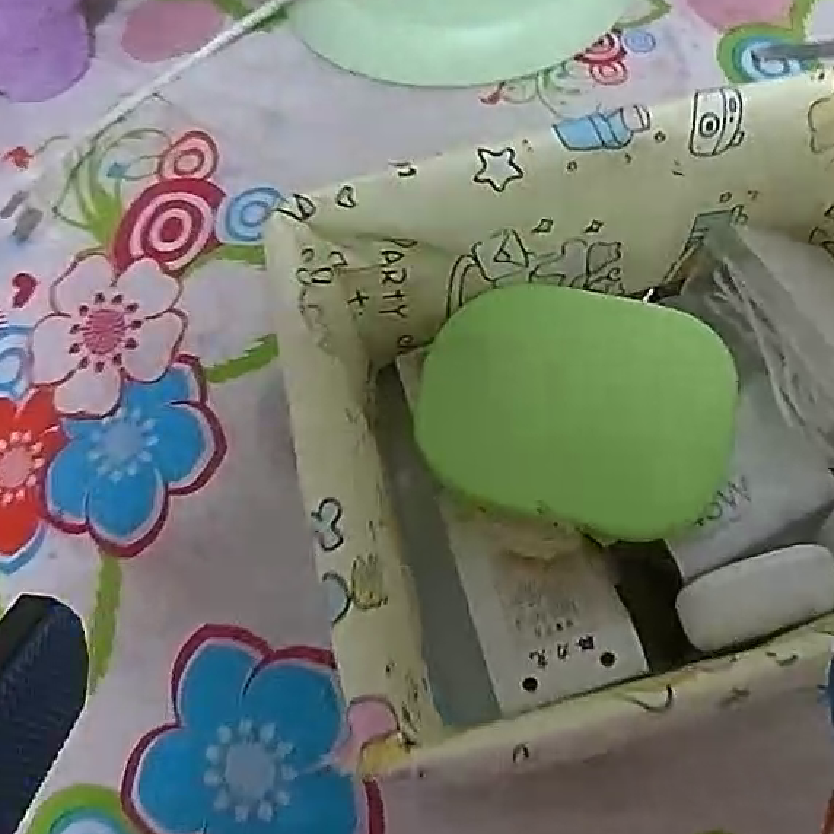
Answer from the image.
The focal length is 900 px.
Q1. Pulling the pale yellow printed fabric box at (601, 203) to centre it in the picture: is the trailing edge its right or left side?
(a) left (b) right
A1. (b)

Q2. If someone assumed the pale yellow printed fabric box at (601, 203) was exactly as large as the light-green lid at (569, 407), would they underestimate or overestimate the size of the pale yellow printed fabric box at (601, 203)?
(a) underestimate (b) overestimate
A2. (a)

Q3. Assuming x increases rightward, does the light-green lid have a larger x-coordinate than the image's centre pixel?
(a) no (b) yes
A3. (b)

Q4. Which way should the gripper drift, left or right, to bump into the light-green lid?
(a) right (b) left
A4. (a)

Q5. If held right in front of the wrist camera, which would block more of the view, the light-green lid or the pale yellow printed fabric box at (601, 203)?
(a) the light-green lid (b) the pale yellow printed fabric box
A5. (b)

